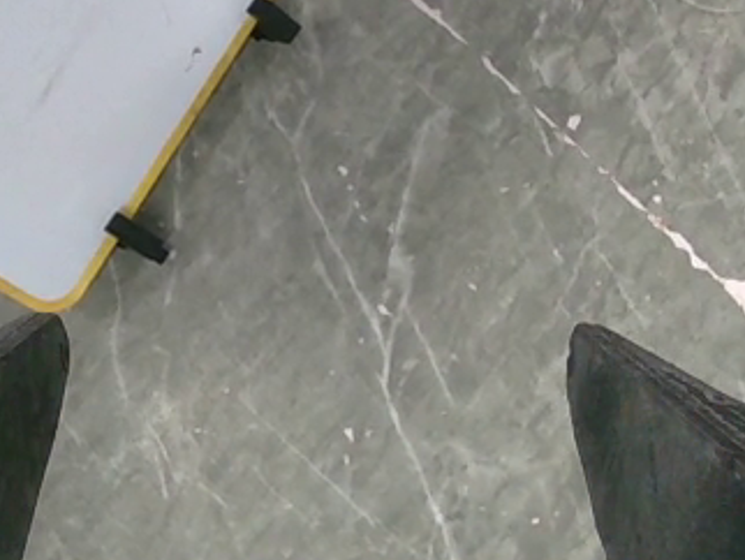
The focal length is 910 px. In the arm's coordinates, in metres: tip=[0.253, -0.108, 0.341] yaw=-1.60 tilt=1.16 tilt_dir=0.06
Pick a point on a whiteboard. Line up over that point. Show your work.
Whiteboard: pixel (3, 28)
Spot straight below the gripper: (465, 442)
Offset right in the picture ~ -0.229 m
Offset up in the picture ~ 0.209 m
Picture right, in the arm's axes = (cos(yaw), sin(yaw)) = (cos(-1.60), sin(-1.60)) = (-0.029, -1.000)
Picture up, in the arm's axes = (-sin(yaw), cos(yaw)) = (1.000, -0.029)
Move = offset right * picture right + offset up * picture up = -0.229 * (-0.029, -1.000) + 0.209 * (1.000, -0.029) = (0.216, 0.223) m
Target = tip + move = (0.253, -0.108) + (0.216, 0.223) = (0.469, 0.115) m
Length of the move = sqrt(0.216**2 + 0.223**2) = 0.310 m
Lined up before moving (within 0.02 m)? 0.310 >= 0.02, so no
